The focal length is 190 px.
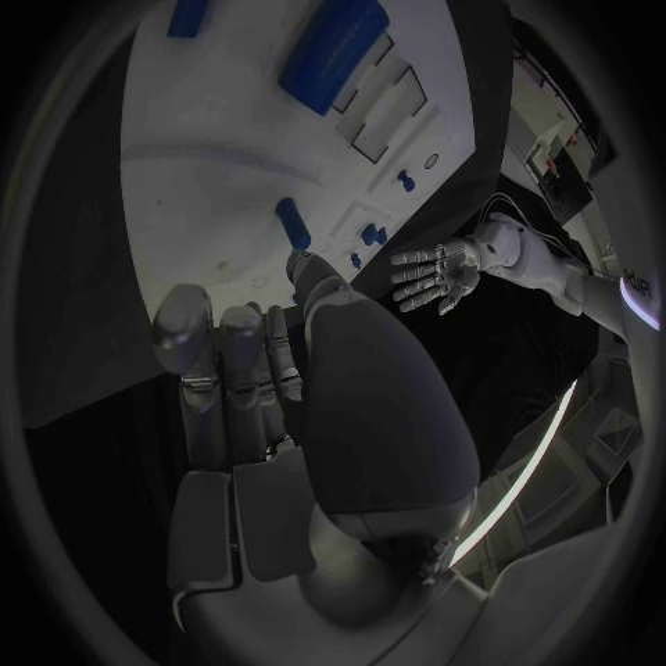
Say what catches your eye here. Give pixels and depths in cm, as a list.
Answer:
- blue peg [293,221]: 13.5 cm

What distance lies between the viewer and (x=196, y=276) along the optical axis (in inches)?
5.63

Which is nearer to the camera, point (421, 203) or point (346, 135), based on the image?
point (346, 135)

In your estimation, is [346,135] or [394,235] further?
[394,235]

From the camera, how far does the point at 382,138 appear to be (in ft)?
0.388

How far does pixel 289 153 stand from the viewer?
11.5 centimetres

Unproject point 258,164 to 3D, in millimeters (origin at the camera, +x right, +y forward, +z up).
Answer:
(-49, 105, 95)

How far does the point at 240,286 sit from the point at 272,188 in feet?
0.411

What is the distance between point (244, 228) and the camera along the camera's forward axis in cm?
13.8

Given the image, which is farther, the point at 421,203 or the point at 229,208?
the point at 421,203

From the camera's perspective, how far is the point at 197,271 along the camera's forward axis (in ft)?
0.457

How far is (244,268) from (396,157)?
0.190 meters

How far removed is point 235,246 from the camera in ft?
0.482

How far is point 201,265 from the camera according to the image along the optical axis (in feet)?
0.453

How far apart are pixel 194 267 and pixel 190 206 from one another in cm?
5.3

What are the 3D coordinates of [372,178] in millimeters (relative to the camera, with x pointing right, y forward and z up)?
(50, 181, 141)

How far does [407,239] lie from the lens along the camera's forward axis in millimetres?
399

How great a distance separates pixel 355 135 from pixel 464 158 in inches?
9.93
